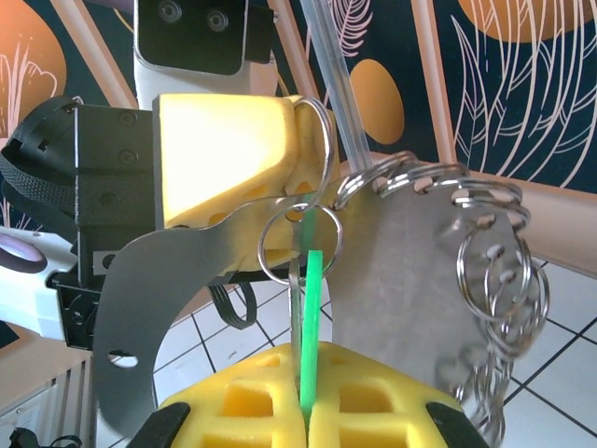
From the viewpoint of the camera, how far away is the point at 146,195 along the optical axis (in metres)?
0.138

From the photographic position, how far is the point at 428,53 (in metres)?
0.582

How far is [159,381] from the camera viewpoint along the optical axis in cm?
61.9

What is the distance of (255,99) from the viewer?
0.082m

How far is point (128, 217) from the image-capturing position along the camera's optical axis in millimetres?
136

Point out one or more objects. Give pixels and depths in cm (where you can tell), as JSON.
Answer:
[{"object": "small ring", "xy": [298, 245]}, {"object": "green key", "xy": [312, 308], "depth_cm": 6.4}, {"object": "keyring", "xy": [462, 278]}]

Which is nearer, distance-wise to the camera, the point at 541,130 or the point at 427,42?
the point at 541,130

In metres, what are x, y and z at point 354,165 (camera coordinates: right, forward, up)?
(0.134, 0.889, 0.150)

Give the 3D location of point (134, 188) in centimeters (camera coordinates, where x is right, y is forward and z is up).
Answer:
(-6.1, 13.6, 1.5)

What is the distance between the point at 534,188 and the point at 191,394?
60.4cm

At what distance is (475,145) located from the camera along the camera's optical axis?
592mm

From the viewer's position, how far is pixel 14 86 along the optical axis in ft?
1.878

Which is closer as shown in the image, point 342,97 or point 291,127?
point 291,127

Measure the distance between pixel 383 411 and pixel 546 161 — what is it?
1.820ft

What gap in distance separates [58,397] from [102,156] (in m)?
0.738

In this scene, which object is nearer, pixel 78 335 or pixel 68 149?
pixel 68 149

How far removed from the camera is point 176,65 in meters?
0.144

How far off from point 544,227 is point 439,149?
21.5 centimetres
